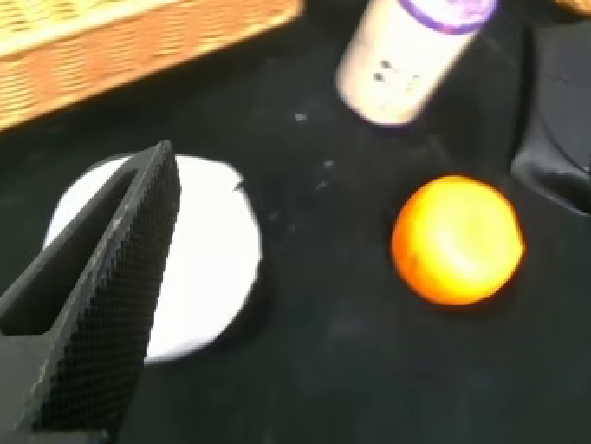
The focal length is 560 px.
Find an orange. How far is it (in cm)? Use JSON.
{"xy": [456, 233], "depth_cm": 31.2}
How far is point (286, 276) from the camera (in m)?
0.321
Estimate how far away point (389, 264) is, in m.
0.343
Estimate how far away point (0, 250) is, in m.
0.283
